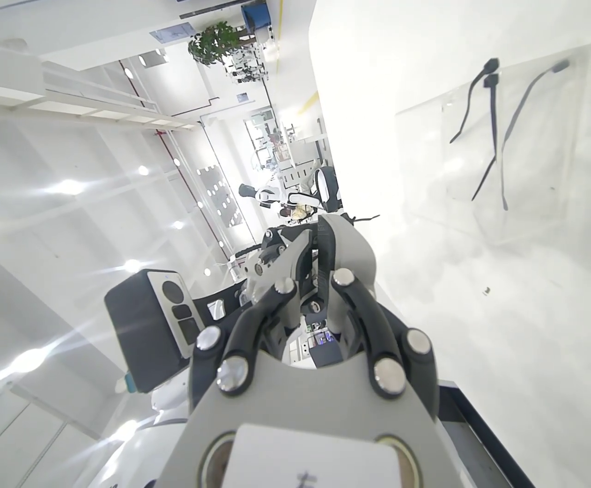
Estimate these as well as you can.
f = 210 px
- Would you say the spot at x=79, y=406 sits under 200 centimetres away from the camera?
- No
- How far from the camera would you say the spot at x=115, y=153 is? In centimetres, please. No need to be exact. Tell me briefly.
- The camera is 464 centimetres from the spot at x=115, y=153.
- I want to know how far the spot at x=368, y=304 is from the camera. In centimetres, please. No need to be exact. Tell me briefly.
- The spot at x=368, y=304 sits about 8 centimetres away.
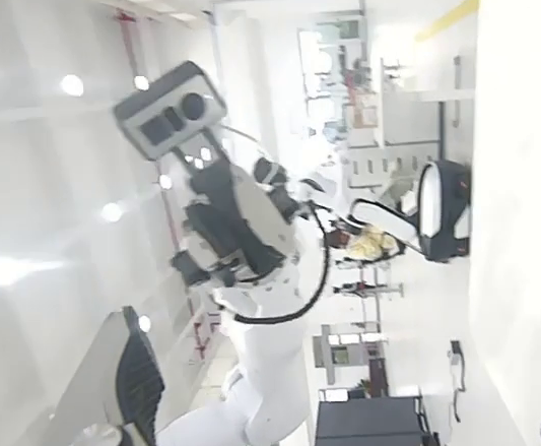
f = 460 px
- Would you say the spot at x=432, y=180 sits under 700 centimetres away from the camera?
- Yes
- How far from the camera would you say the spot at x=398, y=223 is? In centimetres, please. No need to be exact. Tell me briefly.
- The camera is 319 centimetres from the spot at x=398, y=223.
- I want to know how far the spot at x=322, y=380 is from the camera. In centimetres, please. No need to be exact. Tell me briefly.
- The spot at x=322, y=380 sits about 631 centimetres away.
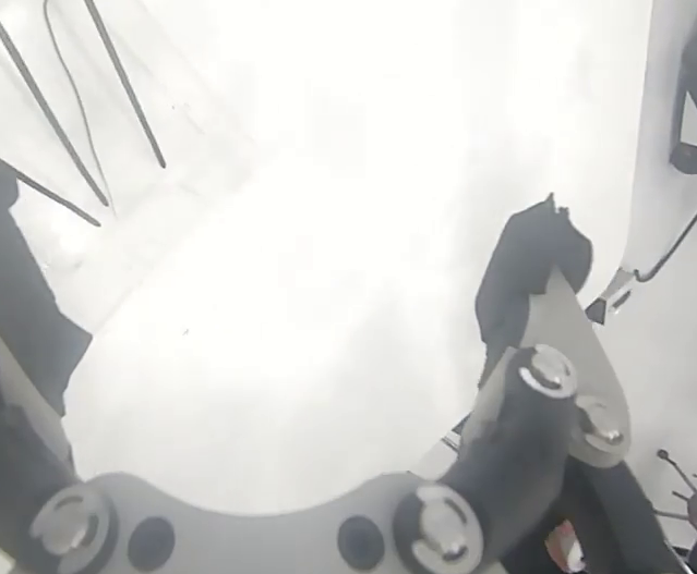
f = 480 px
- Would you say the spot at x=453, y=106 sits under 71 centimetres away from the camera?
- Yes
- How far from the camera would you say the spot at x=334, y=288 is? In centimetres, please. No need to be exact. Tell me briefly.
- The camera is 29 centimetres from the spot at x=334, y=288.
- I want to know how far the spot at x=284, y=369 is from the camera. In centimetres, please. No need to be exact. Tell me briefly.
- The spot at x=284, y=369 sits about 29 centimetres away.
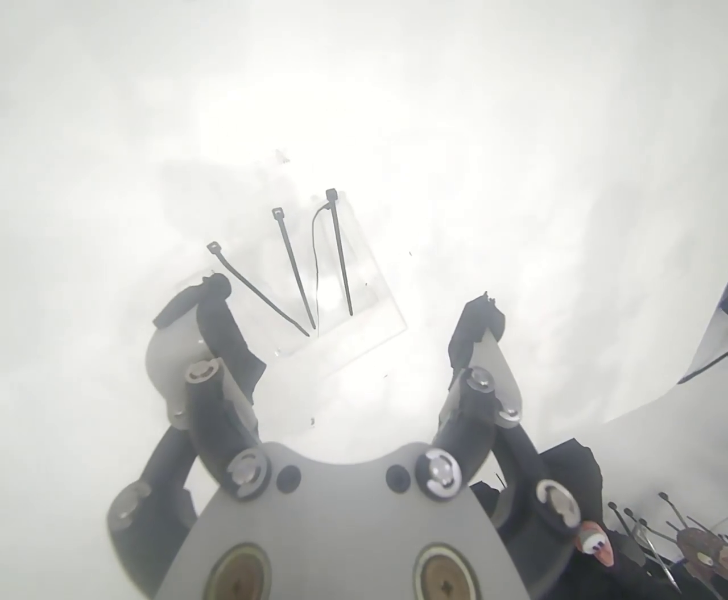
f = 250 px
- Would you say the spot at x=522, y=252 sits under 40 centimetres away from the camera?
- Yes
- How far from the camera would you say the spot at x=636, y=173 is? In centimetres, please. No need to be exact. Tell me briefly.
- The camera is 21 centimetres from the spot at x=636, y=173.
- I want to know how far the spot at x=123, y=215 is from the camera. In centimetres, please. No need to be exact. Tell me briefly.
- The spot at x=123, y=215 sits about 14 centimetres away.
